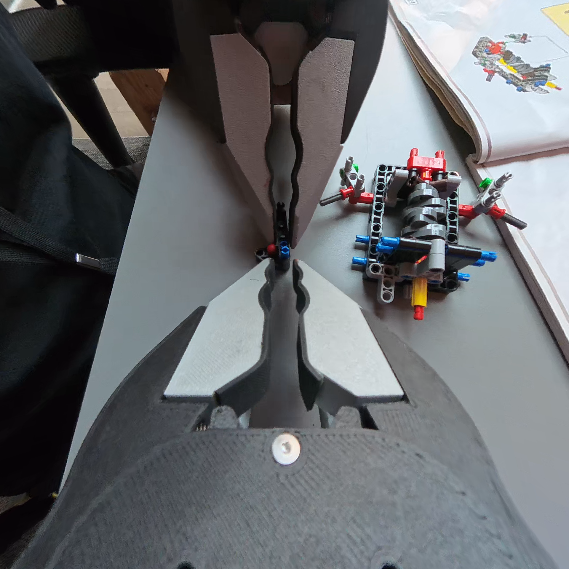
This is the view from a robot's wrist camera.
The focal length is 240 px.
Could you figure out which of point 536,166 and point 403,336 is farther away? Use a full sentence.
Between point 536,166 and point 403,336, the one lying at greater depth is point 536,166.
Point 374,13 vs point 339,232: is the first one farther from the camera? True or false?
False
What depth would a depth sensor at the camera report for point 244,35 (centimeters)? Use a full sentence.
The distance between the lens and point 244,35 is 11.0 cm.
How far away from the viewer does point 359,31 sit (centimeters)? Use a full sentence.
The depth of point 359,31 is 10.6 cm.
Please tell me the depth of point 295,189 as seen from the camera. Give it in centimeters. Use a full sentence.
Point 295,189 is at a depth of 14.0 cm.
